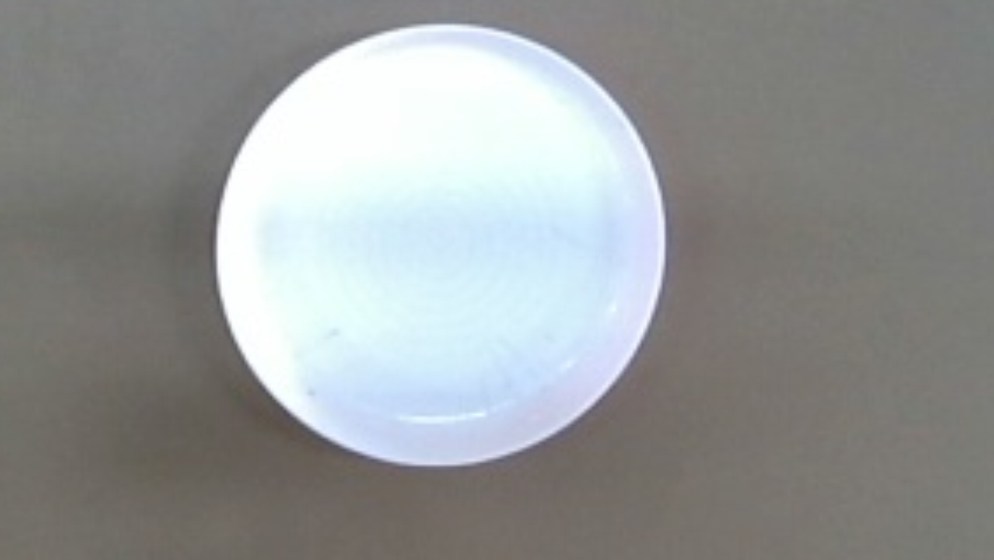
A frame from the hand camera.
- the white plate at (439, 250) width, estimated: 19 centimetres
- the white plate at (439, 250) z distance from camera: 57 centimetres
